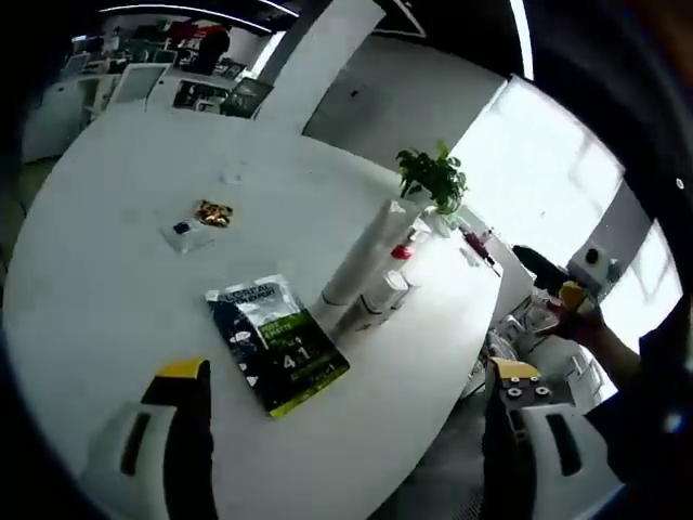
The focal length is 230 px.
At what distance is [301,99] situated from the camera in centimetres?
230.9

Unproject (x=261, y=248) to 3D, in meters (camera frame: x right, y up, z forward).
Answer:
(-0.137, 0.018, 0.332)

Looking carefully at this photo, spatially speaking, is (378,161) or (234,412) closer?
(234,412)

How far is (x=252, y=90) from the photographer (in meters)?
1.49

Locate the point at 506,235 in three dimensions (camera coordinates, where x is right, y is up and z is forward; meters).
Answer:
(1.640, 0.261, 2.004)

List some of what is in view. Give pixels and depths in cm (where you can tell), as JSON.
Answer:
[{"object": "clear packet", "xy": [182, 231]}, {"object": "white table", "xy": [108, 238]}, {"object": "long white tube", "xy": [363, 255], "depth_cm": 24.0}]

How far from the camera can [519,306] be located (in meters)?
1.87

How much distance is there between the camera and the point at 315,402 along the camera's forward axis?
0.21 meters

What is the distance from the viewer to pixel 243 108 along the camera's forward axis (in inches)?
59.97

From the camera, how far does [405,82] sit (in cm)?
230.5

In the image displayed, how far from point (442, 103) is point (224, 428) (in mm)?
3076

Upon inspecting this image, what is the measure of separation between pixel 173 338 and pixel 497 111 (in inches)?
118.80

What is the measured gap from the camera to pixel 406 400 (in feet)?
0.88

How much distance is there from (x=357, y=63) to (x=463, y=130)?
83.12 inches

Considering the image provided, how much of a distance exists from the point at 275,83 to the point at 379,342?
2.85m

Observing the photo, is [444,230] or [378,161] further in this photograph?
[378,161]

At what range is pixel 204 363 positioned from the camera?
9.3 centimetres
